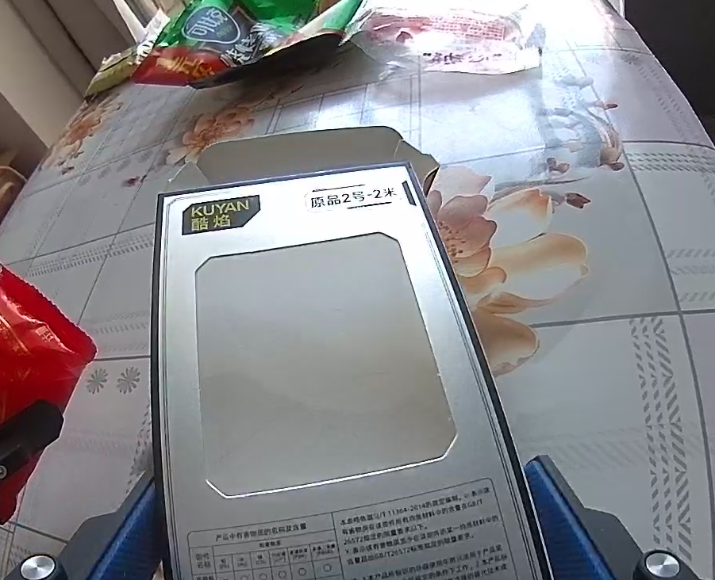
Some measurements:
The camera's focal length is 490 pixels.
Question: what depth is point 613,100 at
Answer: 22.6 cm

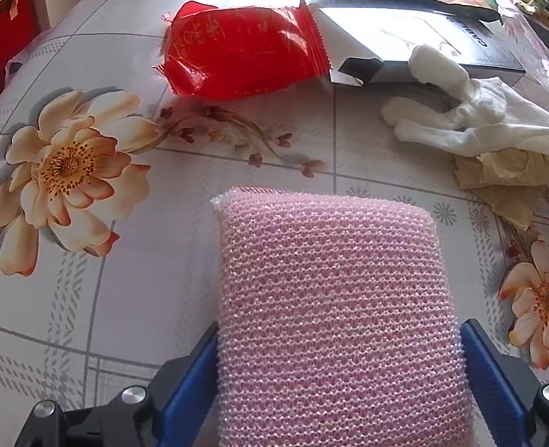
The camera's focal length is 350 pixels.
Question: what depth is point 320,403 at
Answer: 8.7 cm

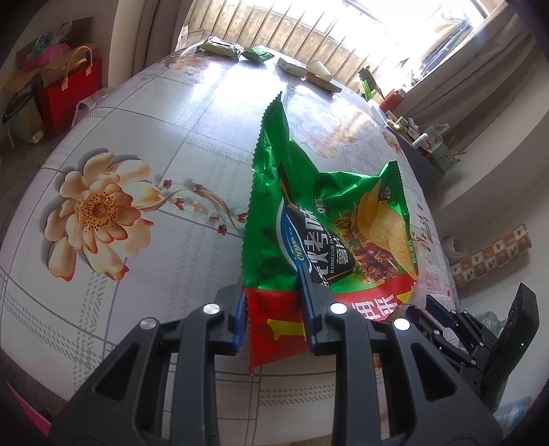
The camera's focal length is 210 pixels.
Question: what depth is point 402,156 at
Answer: 45.6 cm

